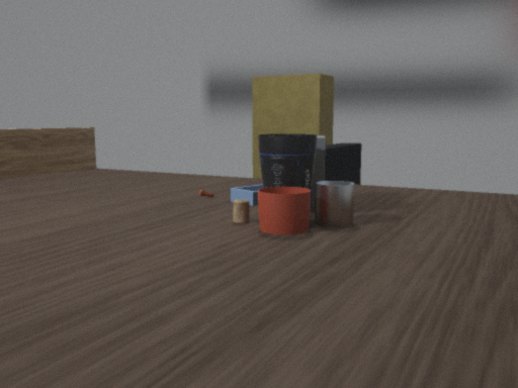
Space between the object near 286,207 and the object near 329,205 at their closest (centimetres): 1.6 cm
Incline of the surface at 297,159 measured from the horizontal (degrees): 84 deg
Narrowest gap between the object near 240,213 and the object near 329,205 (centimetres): 7.9 cm
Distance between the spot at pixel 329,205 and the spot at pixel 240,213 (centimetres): 10.6 cm
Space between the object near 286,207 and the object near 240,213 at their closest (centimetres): 2.5 cm
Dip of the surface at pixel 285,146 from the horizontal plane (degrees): 86 deg
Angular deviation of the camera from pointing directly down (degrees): 81 deg
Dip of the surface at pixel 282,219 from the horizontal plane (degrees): 86 deg
